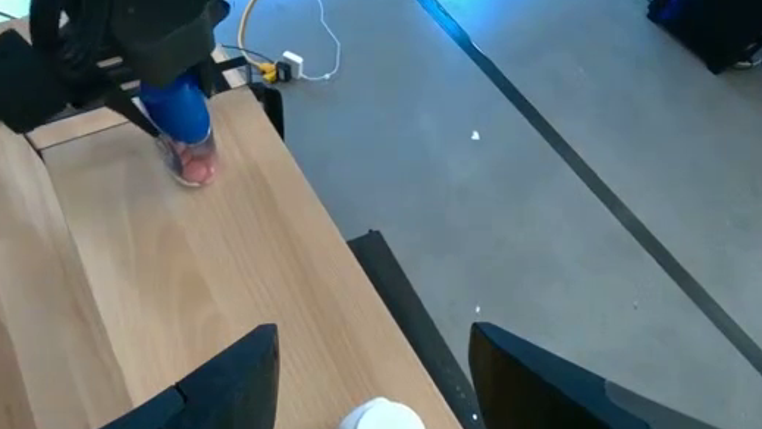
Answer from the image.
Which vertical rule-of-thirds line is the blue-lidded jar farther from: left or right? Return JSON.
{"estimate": "right"}
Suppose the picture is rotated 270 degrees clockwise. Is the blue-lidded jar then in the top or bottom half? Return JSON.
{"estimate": "bottom"}
